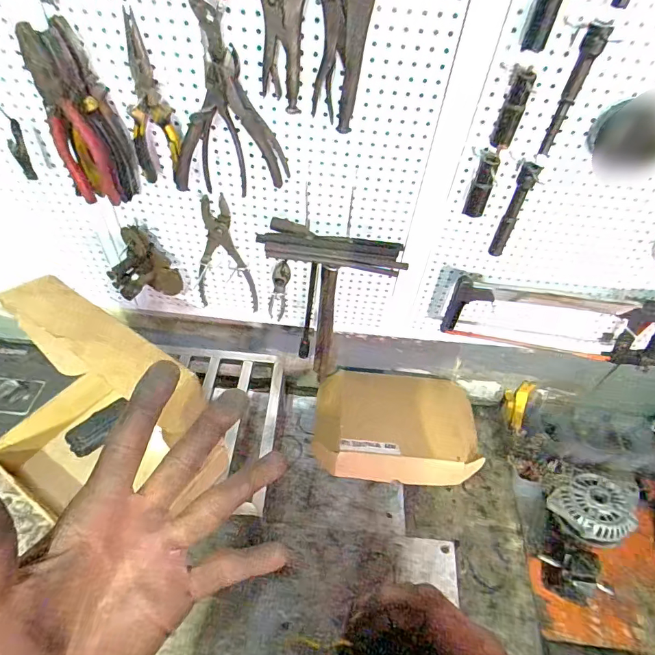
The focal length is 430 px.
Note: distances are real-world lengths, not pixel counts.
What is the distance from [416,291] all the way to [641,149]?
1.182 ft

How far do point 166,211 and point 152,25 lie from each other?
0.248 m

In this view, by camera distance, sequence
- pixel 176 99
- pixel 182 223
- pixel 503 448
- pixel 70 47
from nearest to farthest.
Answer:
pixel 70 47 → pixel 176 99 → pixel 182 223 → pixel 503 448

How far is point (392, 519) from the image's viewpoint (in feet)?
2.888

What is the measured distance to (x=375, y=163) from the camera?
1.896ft

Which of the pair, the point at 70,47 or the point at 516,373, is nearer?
the point at 70,47

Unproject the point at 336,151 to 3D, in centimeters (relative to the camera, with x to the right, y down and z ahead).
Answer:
(1.2, -23.3, 56.8)

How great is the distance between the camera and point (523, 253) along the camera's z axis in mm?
673

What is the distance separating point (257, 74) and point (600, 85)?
39.6 cm

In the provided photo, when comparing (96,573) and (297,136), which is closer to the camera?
(96,573)

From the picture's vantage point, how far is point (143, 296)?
32.58 inches

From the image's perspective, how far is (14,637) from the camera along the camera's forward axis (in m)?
0.185

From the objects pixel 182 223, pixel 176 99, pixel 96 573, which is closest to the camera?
pixel 96 573

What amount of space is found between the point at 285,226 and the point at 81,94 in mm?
283

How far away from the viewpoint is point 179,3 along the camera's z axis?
0.465m

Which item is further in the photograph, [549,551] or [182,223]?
[549,551]

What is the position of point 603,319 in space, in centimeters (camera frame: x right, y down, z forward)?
(51.0, -1.5, 79.1)

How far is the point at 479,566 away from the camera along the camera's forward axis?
83.5 cm

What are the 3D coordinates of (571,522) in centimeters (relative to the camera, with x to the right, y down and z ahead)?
(49.6, 39.7, 87.1)

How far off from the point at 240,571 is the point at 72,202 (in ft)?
2.145

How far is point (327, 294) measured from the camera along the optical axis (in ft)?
2.278

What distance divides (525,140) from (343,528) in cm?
74.9

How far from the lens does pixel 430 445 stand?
90.5 cm
